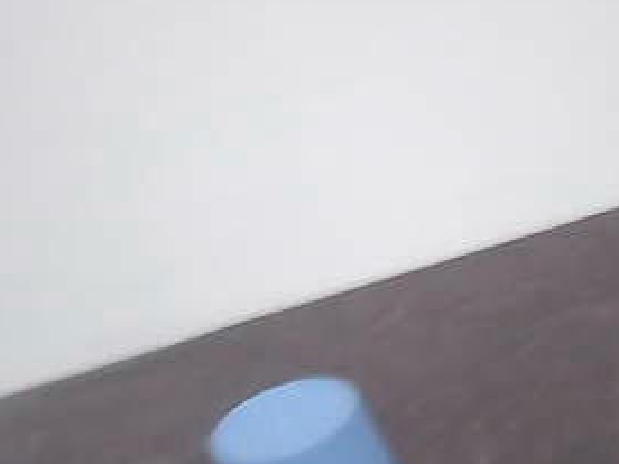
The surface at (59, 104) is at a depth of 72cm.
The surface at (523, 187) is at a depth of 74cm.
The surface at (34, 5) is at a depth of 70cm.
